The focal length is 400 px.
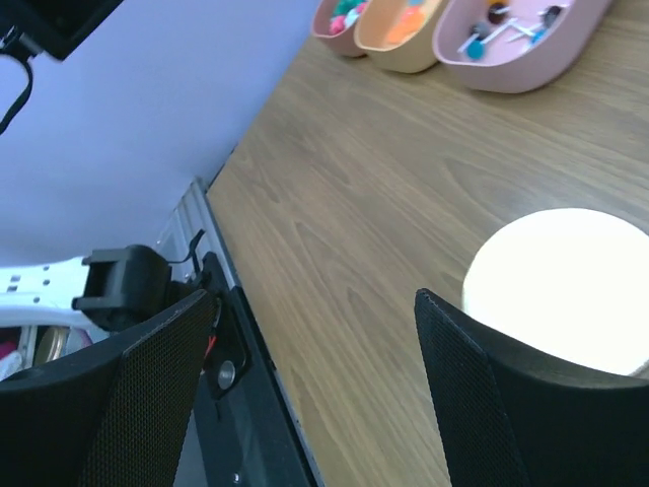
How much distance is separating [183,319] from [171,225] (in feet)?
2.008

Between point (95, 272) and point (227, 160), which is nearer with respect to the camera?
point (95, 272)

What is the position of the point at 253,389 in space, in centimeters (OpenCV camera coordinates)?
(-7.5, 14.5, 40.2)

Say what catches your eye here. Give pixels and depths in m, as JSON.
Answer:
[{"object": "pale-lidded jar", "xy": [568, 279], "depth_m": 0.167}]

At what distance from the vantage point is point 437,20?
1.061ft

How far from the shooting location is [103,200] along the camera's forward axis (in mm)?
639

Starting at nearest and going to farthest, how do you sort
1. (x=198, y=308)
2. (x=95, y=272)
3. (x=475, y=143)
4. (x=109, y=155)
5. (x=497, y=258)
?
1. (x=198, y=308)
2. (x=497, y=258)
3. (x=475, y=143)
4. (x=95, y=272)
5. (x=109, y=155)

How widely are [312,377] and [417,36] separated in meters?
0.306

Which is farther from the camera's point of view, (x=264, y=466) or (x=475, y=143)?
(x=264, y=466)

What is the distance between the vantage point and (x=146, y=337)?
10.0cm

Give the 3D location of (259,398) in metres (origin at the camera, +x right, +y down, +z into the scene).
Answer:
(-0.067, 0.150, 0.390)

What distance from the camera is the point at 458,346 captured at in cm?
10.3

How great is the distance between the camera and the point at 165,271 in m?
0.424

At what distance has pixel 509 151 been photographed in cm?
28.3

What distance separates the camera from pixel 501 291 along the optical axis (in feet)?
0.605

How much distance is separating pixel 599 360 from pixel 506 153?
17.6 centimetres

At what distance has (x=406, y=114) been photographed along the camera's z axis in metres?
0.371

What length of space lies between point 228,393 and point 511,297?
1.112 ft
